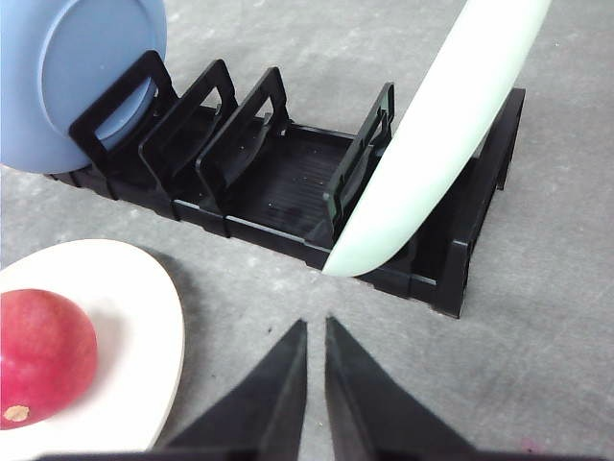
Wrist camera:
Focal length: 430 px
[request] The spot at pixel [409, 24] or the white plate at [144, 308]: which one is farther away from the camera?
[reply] The spot at pixel [409, 24].
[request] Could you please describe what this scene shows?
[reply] A black rack stands on a grey, speckled surface, with a blue dish at its left end and a pale green dish held upright towards its right. In the lower left, a red, round fruit-like object rests on a white plate. Dark gripper fingers reach in from the bottom edge of the photo.
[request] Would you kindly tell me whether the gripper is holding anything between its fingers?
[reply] No, there is nothing between the gripper's fingers.
